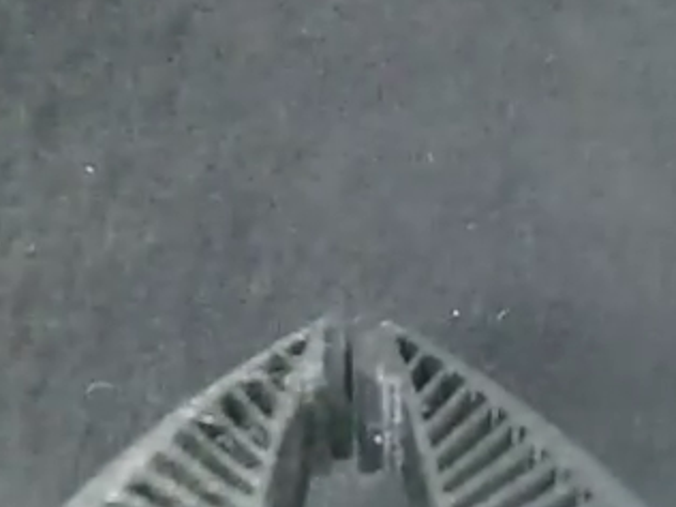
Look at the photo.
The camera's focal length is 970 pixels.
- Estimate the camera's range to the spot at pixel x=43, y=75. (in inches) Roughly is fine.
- About 7 in.
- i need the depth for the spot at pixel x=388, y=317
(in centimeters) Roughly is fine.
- About 17 cm.
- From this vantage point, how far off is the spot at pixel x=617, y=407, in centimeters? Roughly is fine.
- About 17 cm.
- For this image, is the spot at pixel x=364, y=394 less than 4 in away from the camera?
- No.
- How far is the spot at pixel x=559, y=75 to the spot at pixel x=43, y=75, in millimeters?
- About 93 mm.
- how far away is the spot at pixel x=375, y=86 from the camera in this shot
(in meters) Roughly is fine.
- About 0.18 m.
